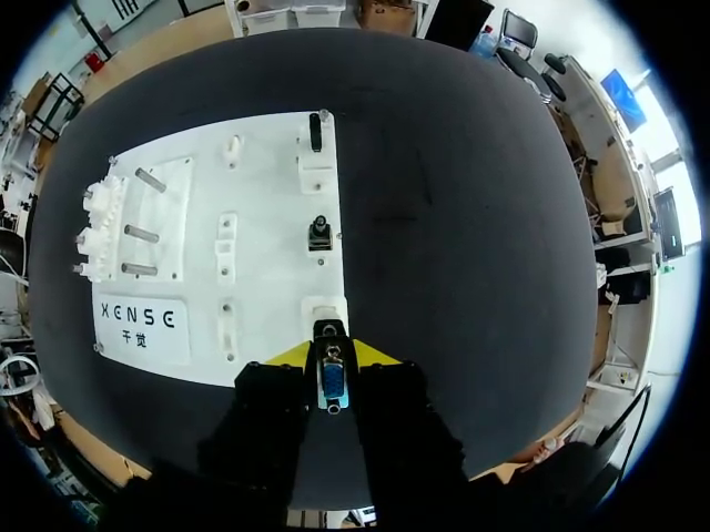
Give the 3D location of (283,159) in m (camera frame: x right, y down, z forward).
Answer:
(-0.051, -0.088, 0.190)

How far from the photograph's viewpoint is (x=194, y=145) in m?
0.185

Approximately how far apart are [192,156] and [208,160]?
2.2 cm

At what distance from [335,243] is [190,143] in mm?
187

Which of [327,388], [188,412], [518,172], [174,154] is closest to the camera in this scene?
[327,388]

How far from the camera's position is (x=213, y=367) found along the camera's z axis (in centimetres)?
16.3

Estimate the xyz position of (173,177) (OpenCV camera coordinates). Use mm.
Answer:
(-161, -78, 173)

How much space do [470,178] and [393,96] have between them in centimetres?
12.9

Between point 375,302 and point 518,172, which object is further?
point 518,172

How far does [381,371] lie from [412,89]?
300 mm

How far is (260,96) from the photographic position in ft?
0.678

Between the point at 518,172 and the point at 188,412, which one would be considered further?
the point at 518,172

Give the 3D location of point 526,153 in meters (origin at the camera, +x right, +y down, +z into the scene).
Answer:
(0.265, -0.152, 0.233)

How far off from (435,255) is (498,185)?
0.421 ft

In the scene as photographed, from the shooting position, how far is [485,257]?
20.5cm

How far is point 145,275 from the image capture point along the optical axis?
0.162 meters

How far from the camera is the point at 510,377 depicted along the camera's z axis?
19.3cm

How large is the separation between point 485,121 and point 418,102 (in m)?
0.101

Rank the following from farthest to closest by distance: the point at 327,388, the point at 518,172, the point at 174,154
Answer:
the point at 518,172 → the point at 174,154 → the point at 327,388

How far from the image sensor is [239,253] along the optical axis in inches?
6.98

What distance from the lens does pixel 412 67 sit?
23.2cm

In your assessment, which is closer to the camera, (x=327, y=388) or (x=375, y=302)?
(x=327, y=388)

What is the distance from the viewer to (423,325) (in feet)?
0.628
